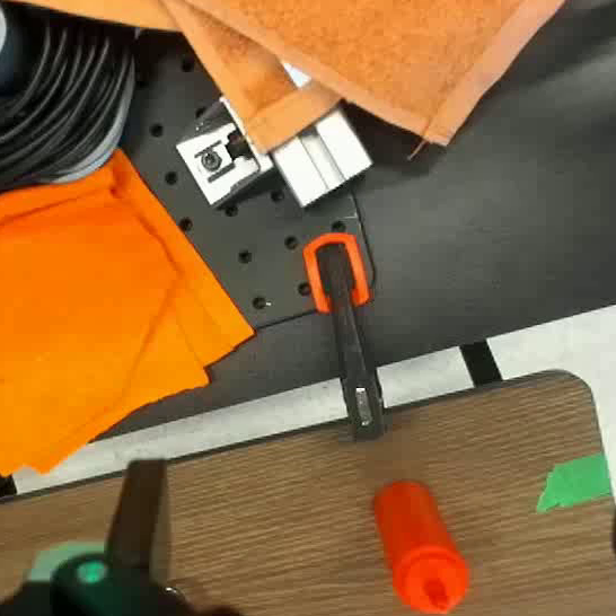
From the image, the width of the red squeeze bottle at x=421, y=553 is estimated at 33 millimeters.
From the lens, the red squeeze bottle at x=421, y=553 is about 382 millimeters away.
